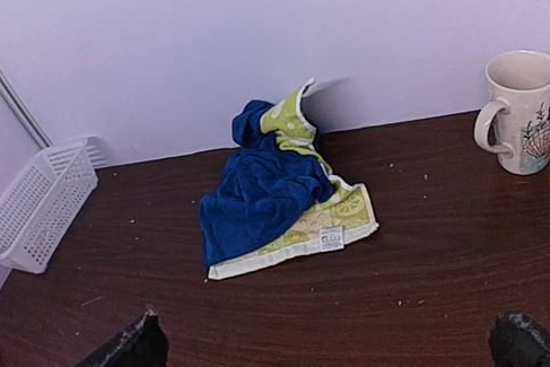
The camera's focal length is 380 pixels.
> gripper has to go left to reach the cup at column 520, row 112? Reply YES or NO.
NO
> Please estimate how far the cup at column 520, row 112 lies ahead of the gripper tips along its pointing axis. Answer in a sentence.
The forward distance from the fingertips along the approach axis to the cup at column 520, row 112 is 0.303 m.
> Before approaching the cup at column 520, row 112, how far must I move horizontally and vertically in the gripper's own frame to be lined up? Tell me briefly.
You'd move 0.214 m right and 0.045 m down.
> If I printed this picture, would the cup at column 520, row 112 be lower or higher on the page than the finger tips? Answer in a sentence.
In the picture, the cup at column 520, row 112 appears higher than the finger tips.
